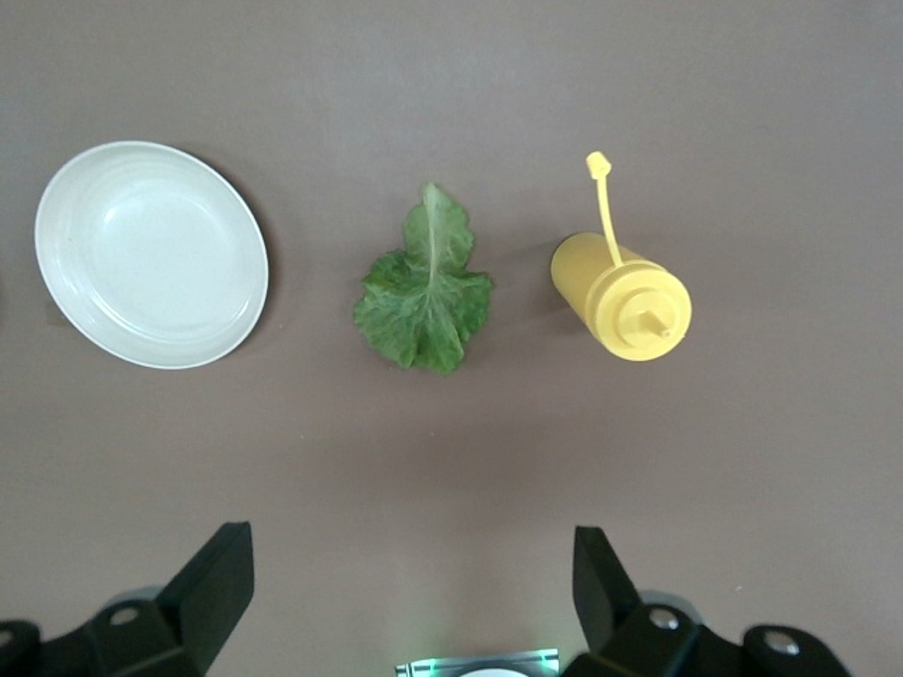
- Where would the cream-white plate at column 151, row 253 land, bottom or top, once the image is given a quarter-turn counterclockwise?
- bottom
- Viewing this image upside down (turned, not mirrored), which side of the yellow squeeze bottle at column 635, row 306 is the green lettuce leaf on, left or right?
- right
- If you kept only the pixel columns with index below width / 2, would the yellow squeeze bottle at column 635, row 306 still be visible?
- no
- Suppose the cream-white plate at column 151, row 253 gets bumped leftward in the photo. Does that move it toward the centre?
- no
- If a point cloud filter discards everything nearer than a cutoff distance, which of the yellow squeeze bottle at column 635, row 306 or the green lettuce leaf could survive while the other is cut?
- the green lettuce leaf
